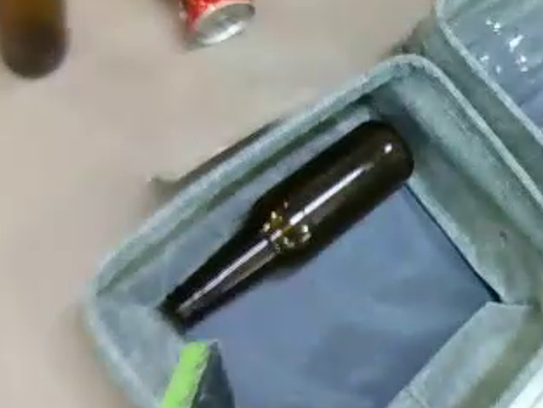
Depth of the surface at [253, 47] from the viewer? Seen from the camera, the surface at [253, 47] lies at a depth of 48.8 cm.
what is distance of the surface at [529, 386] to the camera Seen from the camera, the surface at [529, 386] lies at a depth of 60.8 cm.
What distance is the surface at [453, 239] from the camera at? The distance from the camera to the surface at [453, 239] is 47.3 cm.
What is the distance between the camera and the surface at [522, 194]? The range from the camera to the surface at [522, 194] is 41.9 cm.
